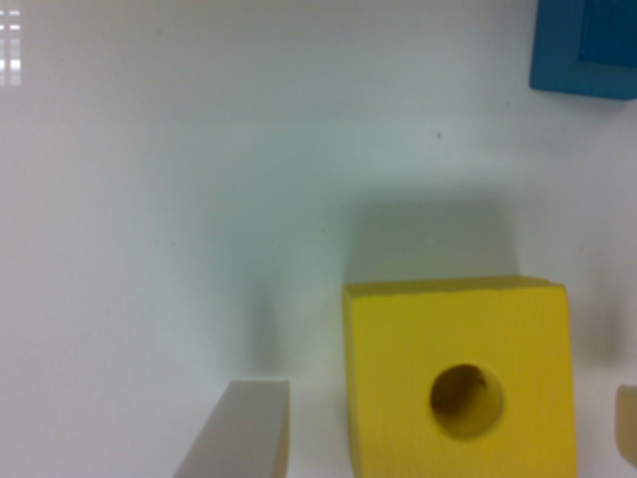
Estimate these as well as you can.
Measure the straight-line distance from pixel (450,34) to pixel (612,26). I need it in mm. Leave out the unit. 40
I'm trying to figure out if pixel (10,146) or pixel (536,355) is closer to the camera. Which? pixel (536,355)
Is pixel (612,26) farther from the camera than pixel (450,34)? No
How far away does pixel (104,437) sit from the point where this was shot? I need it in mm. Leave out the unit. 165
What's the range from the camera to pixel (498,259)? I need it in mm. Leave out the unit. 168
